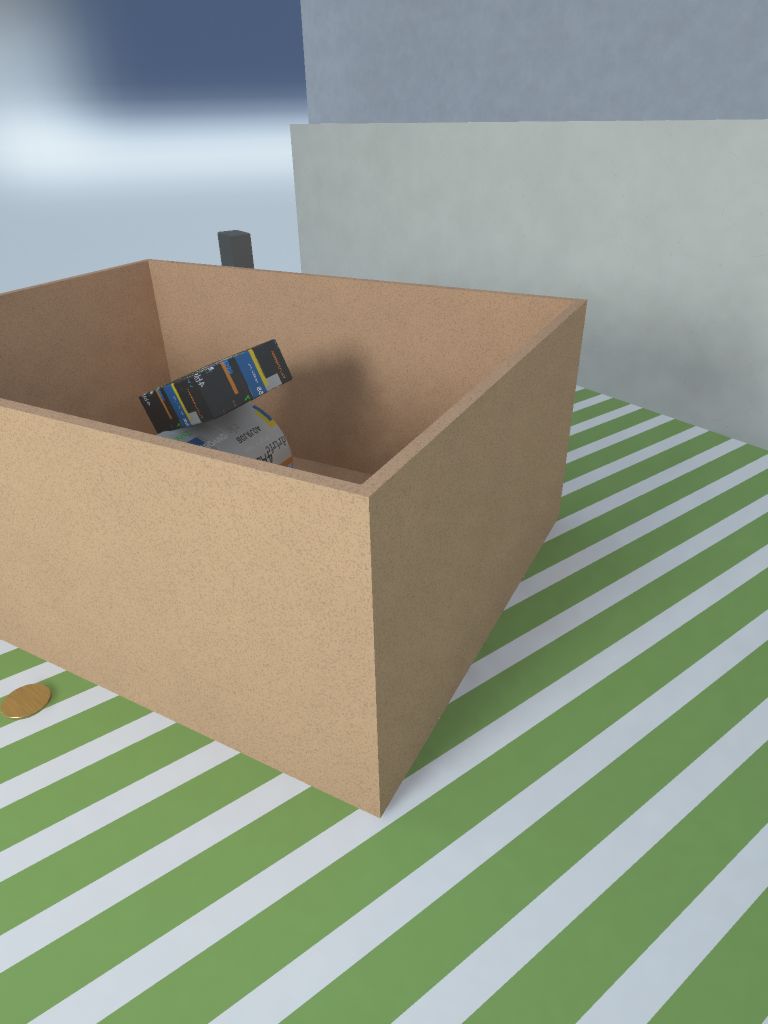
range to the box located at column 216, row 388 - 42.5 cm
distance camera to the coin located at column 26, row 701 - 37.2 cm
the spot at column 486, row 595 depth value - 38.8 cm
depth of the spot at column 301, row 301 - 54.8 cm
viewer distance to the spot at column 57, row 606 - 36.3 cm
